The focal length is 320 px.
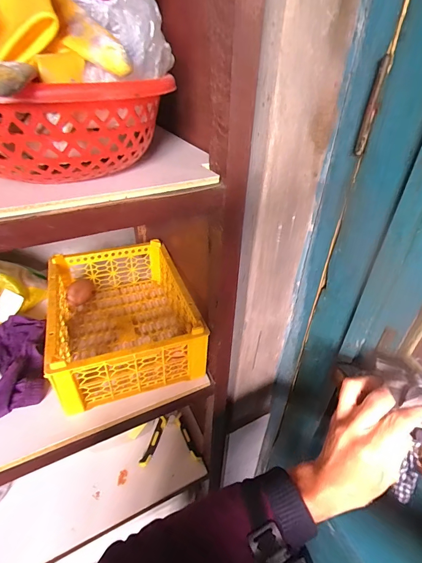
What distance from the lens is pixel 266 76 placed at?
32.5 cm

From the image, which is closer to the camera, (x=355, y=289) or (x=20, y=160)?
(x=20, y=160)

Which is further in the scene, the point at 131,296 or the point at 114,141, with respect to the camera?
the point at 131,296

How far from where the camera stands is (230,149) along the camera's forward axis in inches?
12.21

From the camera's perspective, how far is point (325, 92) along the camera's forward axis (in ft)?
1.130

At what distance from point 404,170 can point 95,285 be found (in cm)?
59.0

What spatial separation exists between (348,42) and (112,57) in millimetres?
252

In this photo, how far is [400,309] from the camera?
0.370 m

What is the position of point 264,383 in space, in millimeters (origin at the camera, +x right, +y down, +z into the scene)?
(111, 209, 650)

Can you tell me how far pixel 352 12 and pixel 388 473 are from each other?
0.471 m

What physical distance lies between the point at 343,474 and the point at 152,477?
51.1 cm

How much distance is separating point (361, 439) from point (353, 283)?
18.3 centimetres

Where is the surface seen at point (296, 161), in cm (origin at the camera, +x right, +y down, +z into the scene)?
(10.2, -14.4, 37.9)

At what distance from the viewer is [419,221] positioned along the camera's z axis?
0.320m

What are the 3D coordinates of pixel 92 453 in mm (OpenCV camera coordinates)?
(-283, 410, 754)

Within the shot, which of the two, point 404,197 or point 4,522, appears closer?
point 404,197

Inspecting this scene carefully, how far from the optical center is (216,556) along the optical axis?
1.194ft

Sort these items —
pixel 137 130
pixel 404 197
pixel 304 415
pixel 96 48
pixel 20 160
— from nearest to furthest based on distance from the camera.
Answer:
pixel 96 48
pixel 20 160
pixel 137 130
pixel 404 197
pixel 304 415

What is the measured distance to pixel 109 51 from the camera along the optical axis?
0.724ft

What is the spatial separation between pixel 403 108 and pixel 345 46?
91 mm

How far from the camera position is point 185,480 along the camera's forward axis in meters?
0.721

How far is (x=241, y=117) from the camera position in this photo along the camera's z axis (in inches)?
11.67

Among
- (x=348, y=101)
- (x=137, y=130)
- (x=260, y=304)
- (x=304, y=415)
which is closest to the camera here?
(x=137, y=130)
